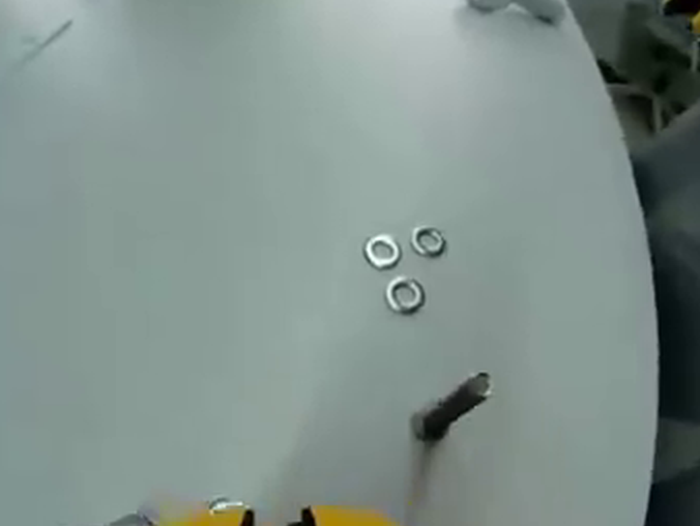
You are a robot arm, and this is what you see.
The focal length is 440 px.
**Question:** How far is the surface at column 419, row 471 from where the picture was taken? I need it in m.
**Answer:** roughly 0.174 m

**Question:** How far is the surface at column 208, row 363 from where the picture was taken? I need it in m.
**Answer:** roughly 0.190 m

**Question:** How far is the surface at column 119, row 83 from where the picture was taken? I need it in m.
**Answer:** roughly 0.300 m

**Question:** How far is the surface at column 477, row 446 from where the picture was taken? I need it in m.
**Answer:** roughly 0.183 m

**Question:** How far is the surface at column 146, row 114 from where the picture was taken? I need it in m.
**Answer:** roughly 0.279 m

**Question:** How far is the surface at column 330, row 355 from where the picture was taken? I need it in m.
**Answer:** roughly 0.199 m

